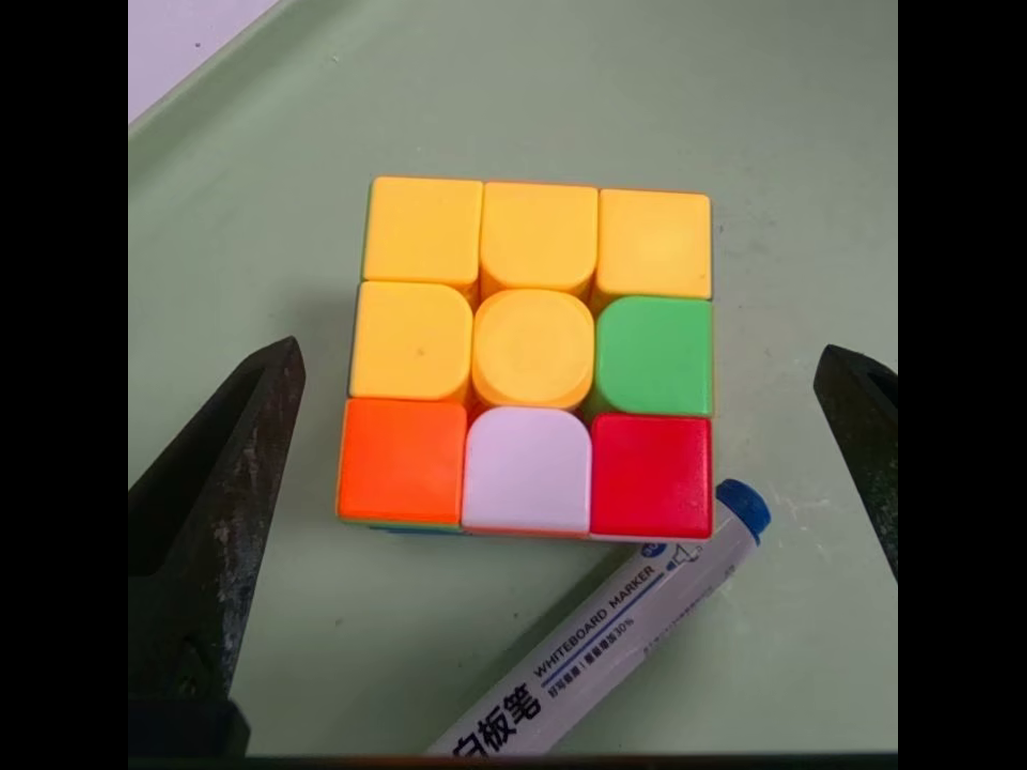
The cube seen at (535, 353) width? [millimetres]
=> 19 millimetres
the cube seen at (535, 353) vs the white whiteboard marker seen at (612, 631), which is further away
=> The white whiteboard marker
